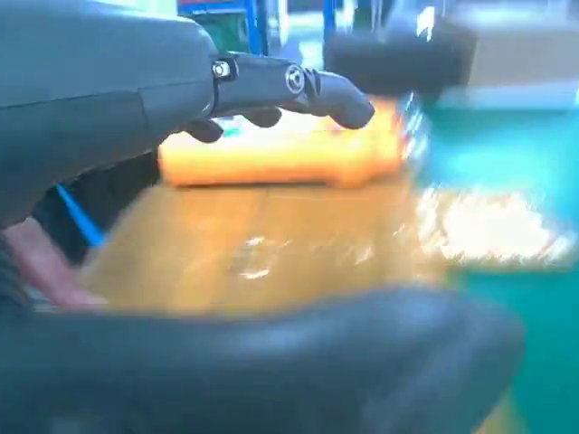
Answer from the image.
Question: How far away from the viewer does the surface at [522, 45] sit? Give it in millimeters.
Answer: It's about 688 mm away.

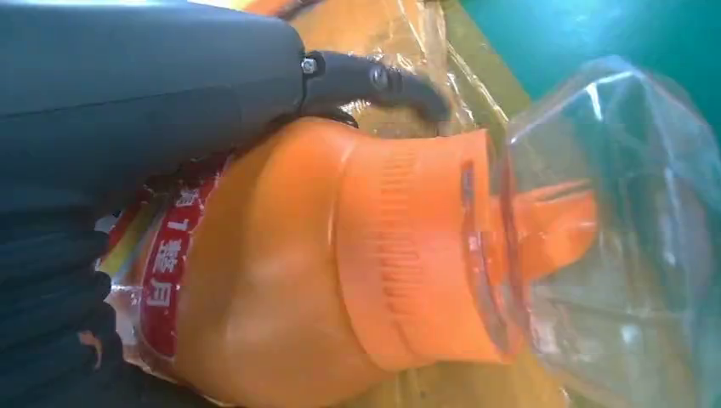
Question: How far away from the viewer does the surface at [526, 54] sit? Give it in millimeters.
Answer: It's about 193 mm away.

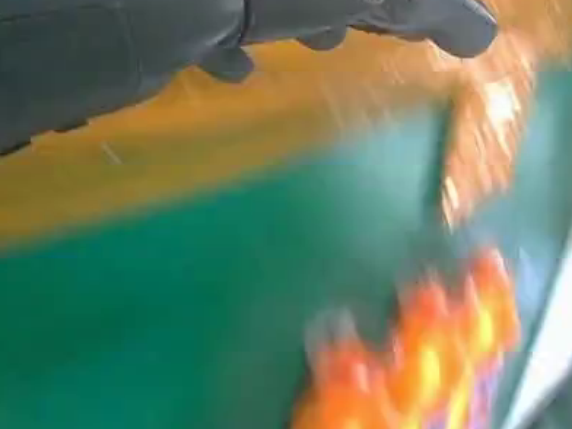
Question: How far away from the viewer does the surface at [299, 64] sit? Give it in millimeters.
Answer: It's about 309 mm away.

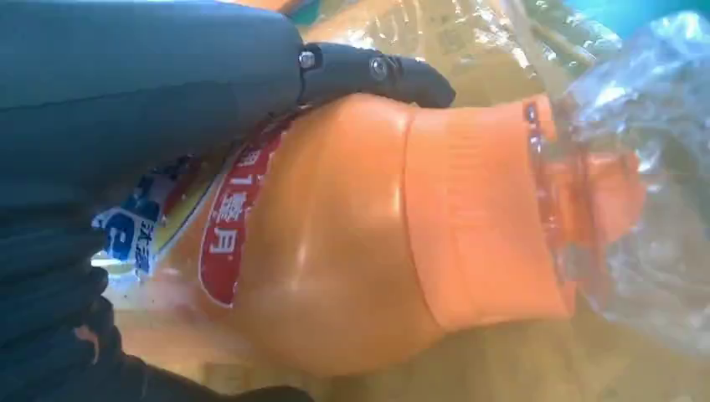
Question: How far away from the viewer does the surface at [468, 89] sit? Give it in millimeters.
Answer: It's about 199 mm away.

